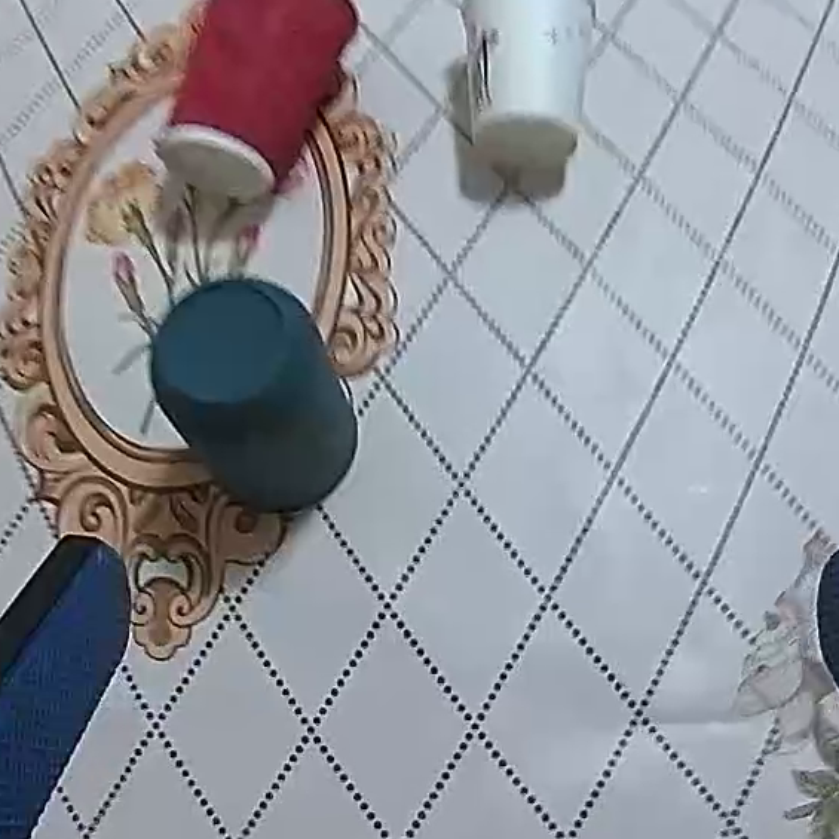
Query: Scanning the photo from left to right, which object comes up first: the dark teal cup at (241, 373) or the white cup at (530, 18)?
a) the dark teal cup
b) the white cup
Result: a
Query: If a printer prints this photo starting from its bottom edge, which of the white cup at (530, 18) or the dark teal cup at (241, 373) gets printed first?
a) the dark teal cup
b) the white cup
Result: a
Query: Is the red cup at (257, 85) the wrong answer to 'which is more to the left in this image, the red cup at (257, 85) or the white cup at (530, 18)?'
a) no
b) yes
Result: a
